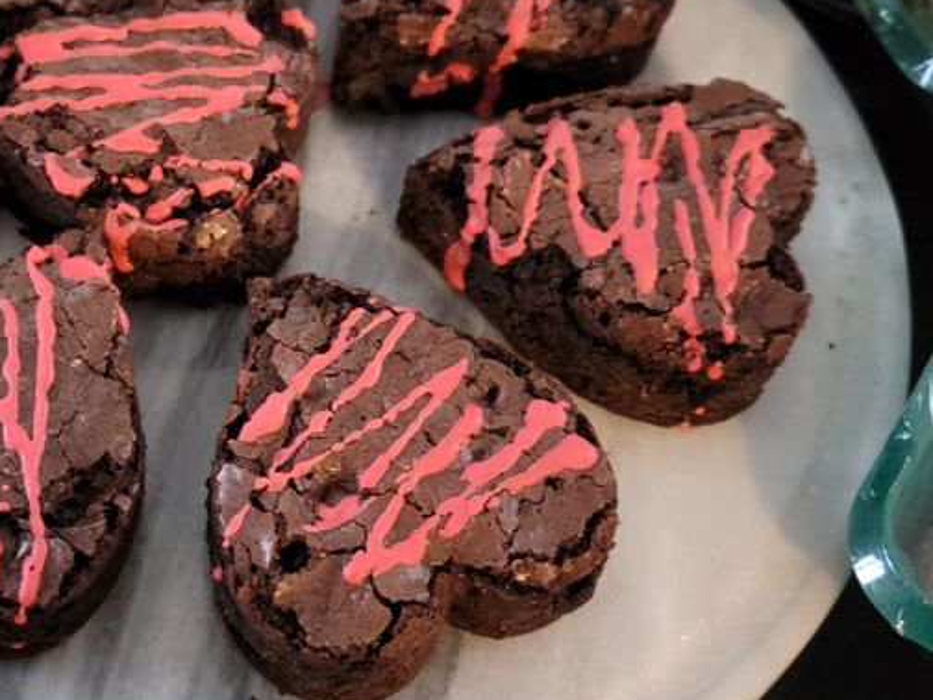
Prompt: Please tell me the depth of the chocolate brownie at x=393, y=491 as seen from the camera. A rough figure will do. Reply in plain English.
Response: In camera coordinates, the chocolate brownie at x=393, y=491 has a depth of 421 mm.

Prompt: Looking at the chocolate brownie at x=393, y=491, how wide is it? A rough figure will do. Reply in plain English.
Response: To fit around the chocolate brownie at x=393, y=491, the fingers should spread 78 mm.

